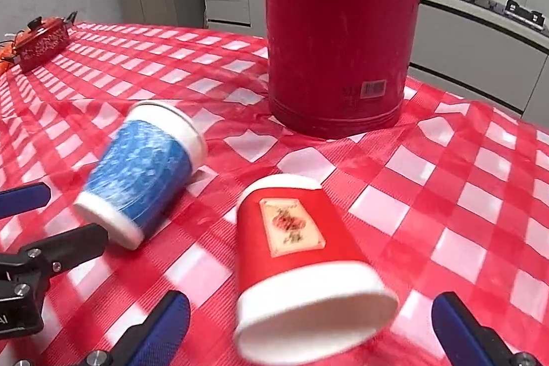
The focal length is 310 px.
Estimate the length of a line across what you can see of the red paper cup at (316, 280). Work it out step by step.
Actual span ≈ 9.4 cm
Edge pixels: (315, 360), (318, 183)
Apparent span = √((318 − 315)² + (360 − 183)²) = 177 px
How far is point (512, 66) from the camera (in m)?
1.02
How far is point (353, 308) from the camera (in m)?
0.11
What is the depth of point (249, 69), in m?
0.34
